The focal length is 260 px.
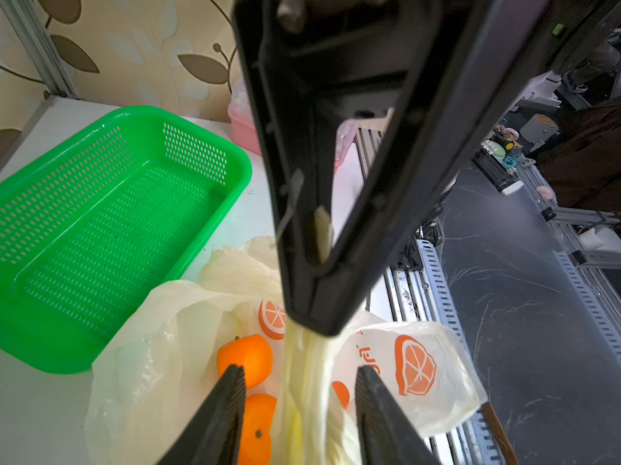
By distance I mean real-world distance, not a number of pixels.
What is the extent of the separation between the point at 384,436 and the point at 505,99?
0.086m

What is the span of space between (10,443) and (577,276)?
1.038 meters

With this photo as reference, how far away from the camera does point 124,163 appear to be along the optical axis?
469mm

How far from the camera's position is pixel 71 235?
40.7 cm

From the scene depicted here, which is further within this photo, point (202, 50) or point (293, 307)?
point (202, 50)

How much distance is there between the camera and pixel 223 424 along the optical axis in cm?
7.0

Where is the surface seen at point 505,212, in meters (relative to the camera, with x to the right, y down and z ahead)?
(0.503, -0.048, 0.691)

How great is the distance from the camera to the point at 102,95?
2.054ft

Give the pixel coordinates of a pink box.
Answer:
(242, 120)

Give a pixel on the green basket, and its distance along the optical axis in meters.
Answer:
(50, 322), 0.337 meters

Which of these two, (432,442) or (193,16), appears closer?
(432,442)

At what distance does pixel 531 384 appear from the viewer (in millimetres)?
466

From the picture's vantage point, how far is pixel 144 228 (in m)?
0.442

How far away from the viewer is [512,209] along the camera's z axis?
70.3 cm

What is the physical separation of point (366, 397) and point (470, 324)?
0.516 m

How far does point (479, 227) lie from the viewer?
2.097 feet

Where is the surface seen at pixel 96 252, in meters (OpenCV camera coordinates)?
(-0.345, 0.030, 0.403)

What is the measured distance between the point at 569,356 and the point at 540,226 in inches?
12.40

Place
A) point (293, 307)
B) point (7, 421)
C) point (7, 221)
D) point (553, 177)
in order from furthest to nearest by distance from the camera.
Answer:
point (553, 177)
point (7, 221)
point (7, 421)
point (293, 307)
